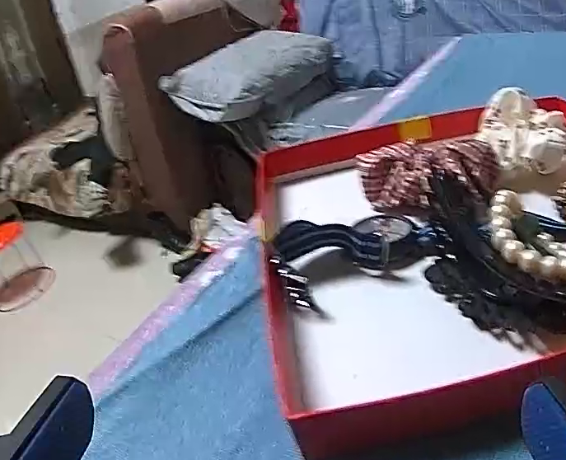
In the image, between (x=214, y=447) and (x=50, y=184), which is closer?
(x=214, y=447)

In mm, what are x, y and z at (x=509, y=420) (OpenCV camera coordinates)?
(90, 77, 179)

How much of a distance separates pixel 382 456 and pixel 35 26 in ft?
13.071

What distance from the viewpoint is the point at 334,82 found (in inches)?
78.05

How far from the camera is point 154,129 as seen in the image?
182.3cm

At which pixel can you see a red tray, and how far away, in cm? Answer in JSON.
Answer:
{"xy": [446, 408], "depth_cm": 17.5}

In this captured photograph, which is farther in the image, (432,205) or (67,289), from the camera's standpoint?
(67,289)

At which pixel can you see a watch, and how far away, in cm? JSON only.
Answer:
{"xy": [380, 239], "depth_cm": 27.7}

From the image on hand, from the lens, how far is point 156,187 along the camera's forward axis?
2.006 meters

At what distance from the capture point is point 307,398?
0.218 metres

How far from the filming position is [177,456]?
20.7 cm

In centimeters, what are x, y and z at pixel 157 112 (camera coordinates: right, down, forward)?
(-46.2, -43.0, 179.7)

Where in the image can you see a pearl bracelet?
[536, 251]

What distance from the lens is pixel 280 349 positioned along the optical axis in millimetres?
225

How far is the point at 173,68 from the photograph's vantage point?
180.0 cm

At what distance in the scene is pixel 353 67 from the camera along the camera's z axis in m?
1.927

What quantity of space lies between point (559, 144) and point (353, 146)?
166 millimetres

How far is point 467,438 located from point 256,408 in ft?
0.312

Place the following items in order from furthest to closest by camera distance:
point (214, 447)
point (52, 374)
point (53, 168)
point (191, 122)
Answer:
point (53, 168) → point (191, 122) → point (52, 374) → point (214, 447)

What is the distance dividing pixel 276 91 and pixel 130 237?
1.061m
